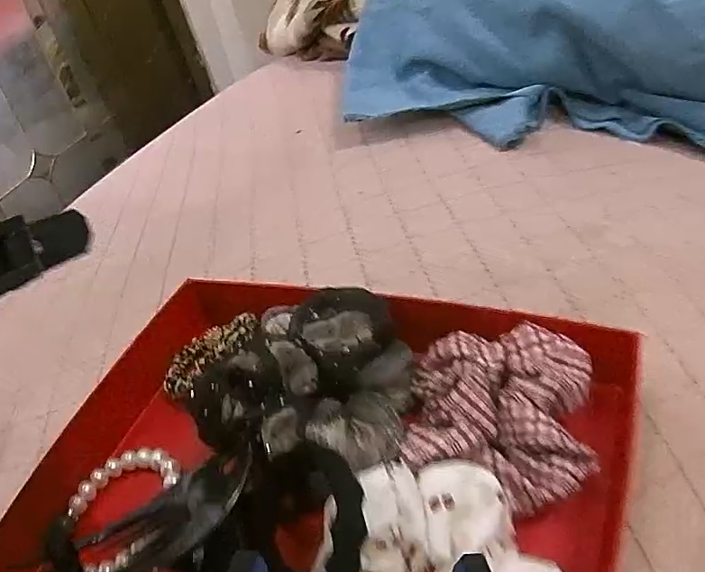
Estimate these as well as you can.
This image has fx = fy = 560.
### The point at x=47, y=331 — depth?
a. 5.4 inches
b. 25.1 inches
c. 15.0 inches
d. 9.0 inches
c

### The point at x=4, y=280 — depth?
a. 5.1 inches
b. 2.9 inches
a

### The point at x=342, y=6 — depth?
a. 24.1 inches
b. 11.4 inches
a

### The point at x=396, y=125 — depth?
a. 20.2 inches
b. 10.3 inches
a

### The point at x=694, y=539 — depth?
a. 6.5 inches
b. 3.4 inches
a

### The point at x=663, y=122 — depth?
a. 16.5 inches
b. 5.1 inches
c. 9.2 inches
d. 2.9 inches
a

